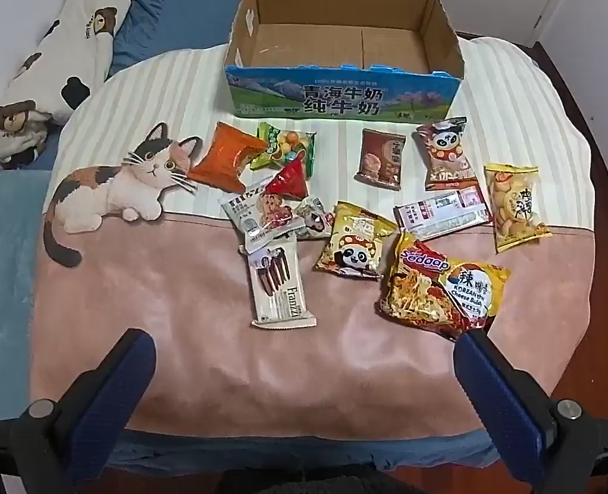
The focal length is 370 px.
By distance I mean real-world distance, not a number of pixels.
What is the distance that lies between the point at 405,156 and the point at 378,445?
52.4cm

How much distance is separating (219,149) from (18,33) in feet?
3.493

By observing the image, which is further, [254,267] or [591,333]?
[591,333]

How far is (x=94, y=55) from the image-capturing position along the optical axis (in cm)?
95.8

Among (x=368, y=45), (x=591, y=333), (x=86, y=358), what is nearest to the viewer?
(x=86, y=358)

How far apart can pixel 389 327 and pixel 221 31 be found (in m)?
1.179

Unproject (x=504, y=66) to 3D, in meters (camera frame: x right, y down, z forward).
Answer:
(0.396, -0.345, 0.571)

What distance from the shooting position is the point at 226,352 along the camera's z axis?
0.438 metres

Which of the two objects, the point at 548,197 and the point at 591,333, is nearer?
the point at 548,197

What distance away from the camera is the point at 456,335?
1.425ft

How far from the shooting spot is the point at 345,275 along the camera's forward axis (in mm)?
471

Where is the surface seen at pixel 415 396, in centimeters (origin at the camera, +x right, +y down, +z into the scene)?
(14.5, 19.7, 43.3)

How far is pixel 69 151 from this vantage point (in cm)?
52.0

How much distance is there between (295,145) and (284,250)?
6.17 inches

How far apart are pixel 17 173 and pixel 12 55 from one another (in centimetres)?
44.3

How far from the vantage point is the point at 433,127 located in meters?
0.498

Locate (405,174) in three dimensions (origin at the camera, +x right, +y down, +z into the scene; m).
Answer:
(0.148, -0.105, 0.509)

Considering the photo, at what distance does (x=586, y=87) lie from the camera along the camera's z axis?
152.6 cm

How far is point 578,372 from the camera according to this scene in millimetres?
1152

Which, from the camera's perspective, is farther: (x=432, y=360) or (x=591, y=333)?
(x=591, y=333)

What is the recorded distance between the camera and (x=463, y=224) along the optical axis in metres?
0.475

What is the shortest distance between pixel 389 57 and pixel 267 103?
0.255 meters

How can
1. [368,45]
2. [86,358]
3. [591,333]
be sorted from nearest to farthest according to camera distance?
1. [86,358]
2. [368,45]
3. [591,333]
